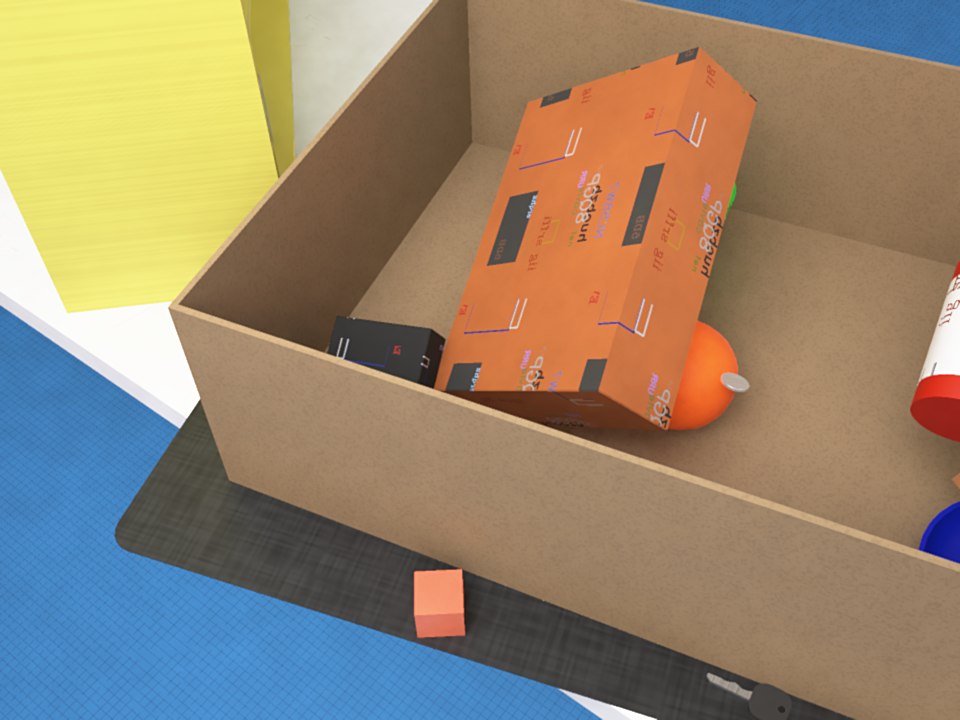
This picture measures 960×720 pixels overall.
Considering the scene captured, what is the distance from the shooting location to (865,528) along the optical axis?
26.59 inches

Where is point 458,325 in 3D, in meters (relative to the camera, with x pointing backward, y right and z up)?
(-0.710, -0.015, 0.023)

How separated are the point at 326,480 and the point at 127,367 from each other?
0.727ft

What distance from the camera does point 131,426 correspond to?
6.040ft

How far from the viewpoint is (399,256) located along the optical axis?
0.850 metres

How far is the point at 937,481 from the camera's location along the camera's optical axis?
69.8cm

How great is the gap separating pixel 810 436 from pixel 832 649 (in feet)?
0.657

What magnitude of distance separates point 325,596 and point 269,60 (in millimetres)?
582

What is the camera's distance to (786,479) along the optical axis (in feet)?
2.301

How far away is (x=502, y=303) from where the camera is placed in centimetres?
68.3

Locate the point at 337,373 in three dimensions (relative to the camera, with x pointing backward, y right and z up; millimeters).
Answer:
(-562, -76, -7)

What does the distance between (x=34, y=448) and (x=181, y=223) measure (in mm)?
1207

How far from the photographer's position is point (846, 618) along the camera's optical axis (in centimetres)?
53.0

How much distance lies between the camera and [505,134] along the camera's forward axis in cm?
92.3

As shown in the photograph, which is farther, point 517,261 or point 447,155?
point 447,155

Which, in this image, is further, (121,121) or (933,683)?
(121,121)

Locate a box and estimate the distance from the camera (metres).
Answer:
(601,248), 0.629 metres

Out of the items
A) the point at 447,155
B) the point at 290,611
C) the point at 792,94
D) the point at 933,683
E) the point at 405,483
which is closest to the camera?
the point at 933,683

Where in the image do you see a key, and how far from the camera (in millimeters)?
(759, 699), 603 millimeters
